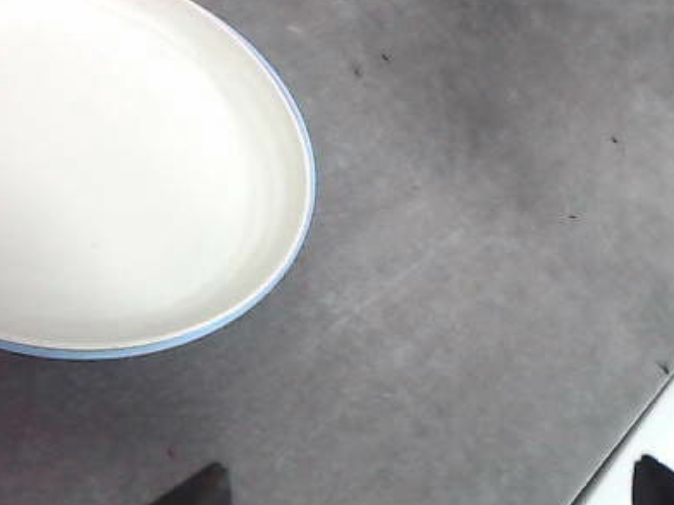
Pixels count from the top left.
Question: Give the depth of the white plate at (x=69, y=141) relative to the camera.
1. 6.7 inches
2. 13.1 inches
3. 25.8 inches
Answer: 2. 13.1 inches

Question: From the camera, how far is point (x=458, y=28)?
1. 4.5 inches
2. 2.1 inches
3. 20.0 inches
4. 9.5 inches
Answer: 3. 20.0 inches

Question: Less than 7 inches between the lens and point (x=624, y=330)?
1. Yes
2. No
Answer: 2. No

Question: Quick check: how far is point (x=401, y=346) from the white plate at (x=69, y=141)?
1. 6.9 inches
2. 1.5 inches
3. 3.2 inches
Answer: 1. 6.9 inches

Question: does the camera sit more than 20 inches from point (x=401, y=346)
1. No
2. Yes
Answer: 1. No

